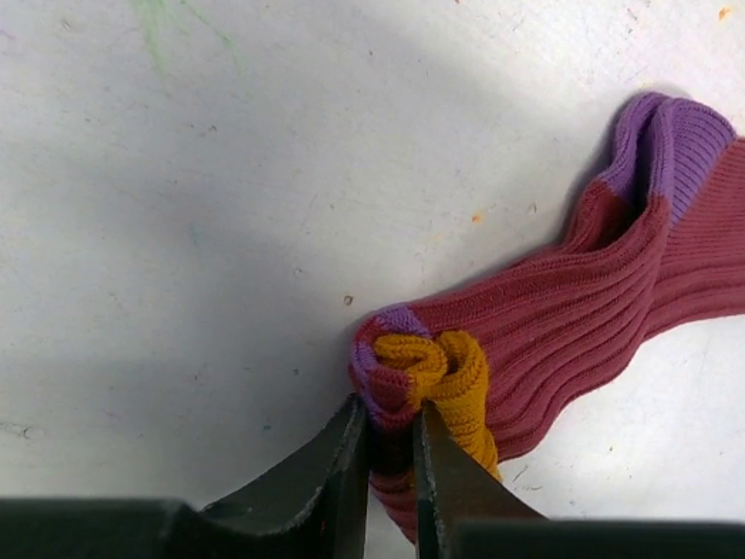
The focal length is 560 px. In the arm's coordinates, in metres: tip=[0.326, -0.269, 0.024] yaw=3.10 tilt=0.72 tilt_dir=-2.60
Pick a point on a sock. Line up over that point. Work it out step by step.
Sock: at (704, 224)
Spot straight below the gripper: (393, 408)
Offset right in the picture: about 0.136 m
Offset up in the picture: about 0.029 m
Picture right, in the arm's axes = (cos(yaw), sin(yaw)) = (cos(3.10), sin(3.10)) = (-0.999, 0.042)
Picture up, in the arm's axes = (-sin(yaw), cos(yaw)) = (-0.042, -0.999)
Move = offset right * picture right + offset up * picture up = 0.136 * (-0.999, 0.042) + 0.029 * (-0.042, -0.999) = (-0.137, -0.023) m
Target = tip + move = (0.326, -0.269) + (-0.137, -0.023) = (0.189, -0.292) m
Distance to move = sqrt((-0.137)^2 + (-0.023)^2) = 0.139 m
Already lined up (within 0.02 m)? 0.139 >= 0.02, so no
